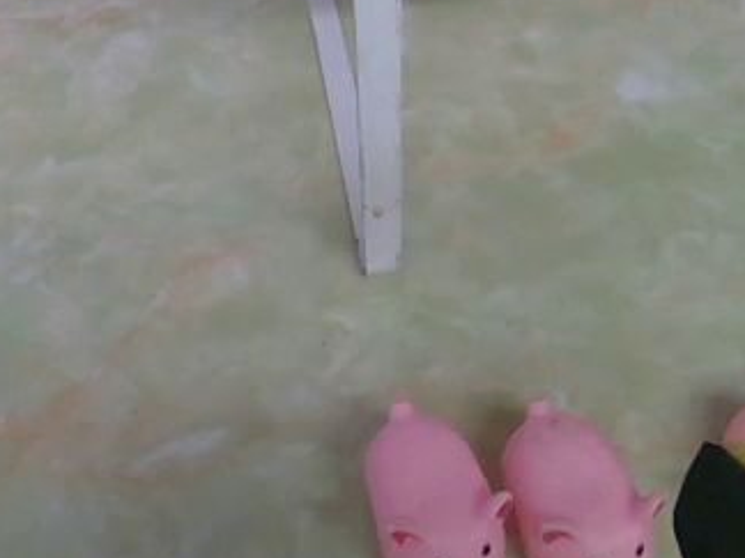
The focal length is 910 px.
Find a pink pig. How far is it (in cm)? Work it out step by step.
Pixel: (438, 508)
Endpoints: (382, 554), (481, 469)
Size in the image = sqrt((481 - 382)^2 + (554 - 469)^2) = 130 px
Real size ≈ 3.2 cm
Distance from the camera = focal length * real size / size in the image = 910 * 3.2 / 130 = 22.4 cm
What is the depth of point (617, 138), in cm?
32.8
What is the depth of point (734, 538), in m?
0.085
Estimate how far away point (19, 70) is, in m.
0.386
